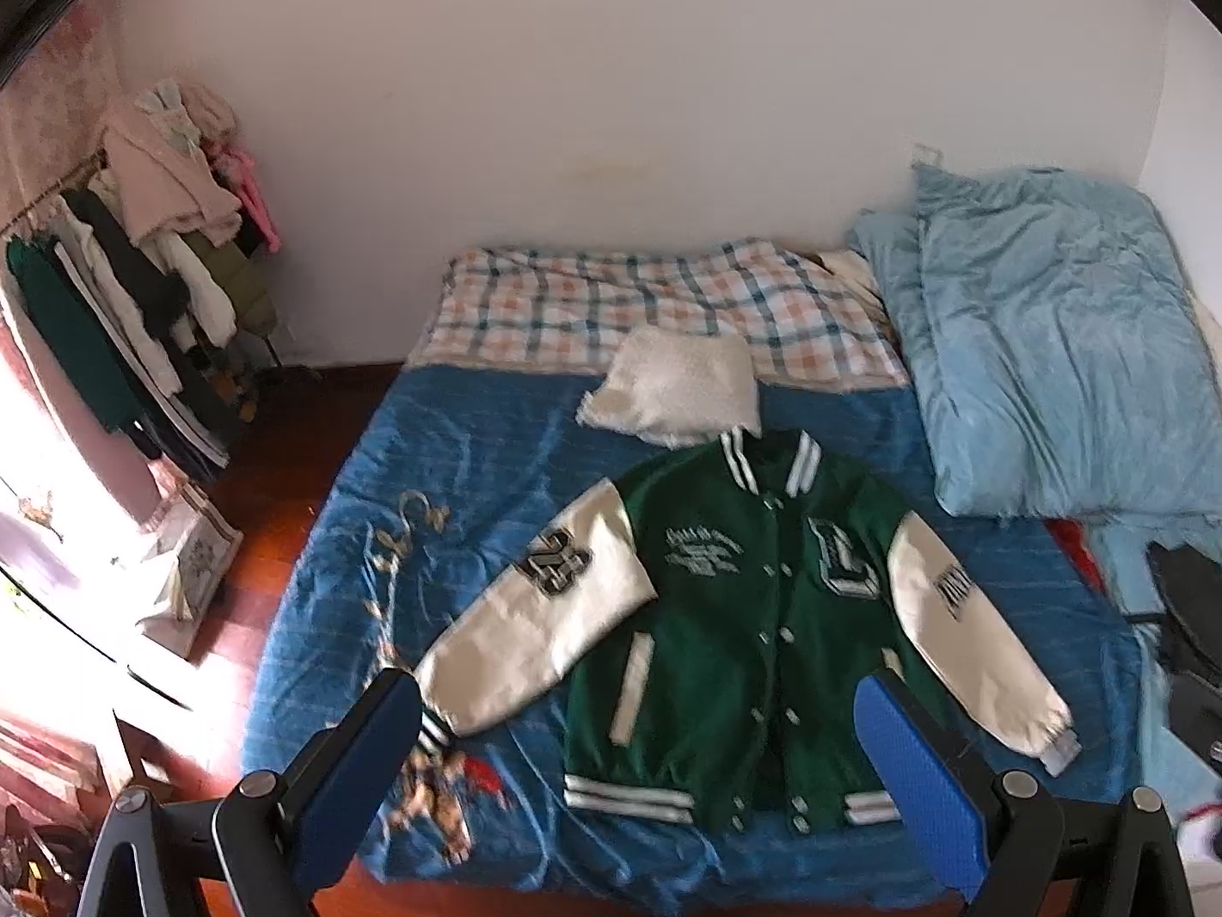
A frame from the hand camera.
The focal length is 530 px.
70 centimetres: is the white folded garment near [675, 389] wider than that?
nope

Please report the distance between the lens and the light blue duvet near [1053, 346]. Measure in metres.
Approximately 0.840 metres.

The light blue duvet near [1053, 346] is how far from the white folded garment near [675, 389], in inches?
Roughly 33.3 inches.

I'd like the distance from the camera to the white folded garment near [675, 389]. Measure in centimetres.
Roughly 93.7 centimetres.

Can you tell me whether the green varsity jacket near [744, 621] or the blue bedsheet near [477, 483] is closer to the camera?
The green varsity jacket.

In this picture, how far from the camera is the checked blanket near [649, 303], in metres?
Maybe 1.188 metres.

